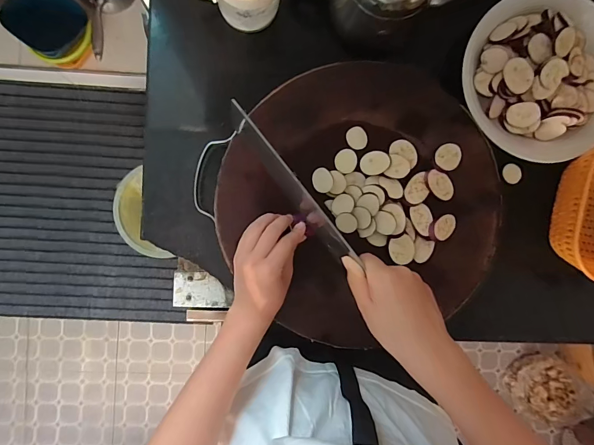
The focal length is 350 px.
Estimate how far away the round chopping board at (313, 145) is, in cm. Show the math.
Edges: (356, 60), (356, 349)
True span ≈ 36.8 cm
Span in pixels = 349 - 60 = 289 px
Depth = focal length · true span / span in pixels = 350 · 36.8 / 289 = 44.6 cm
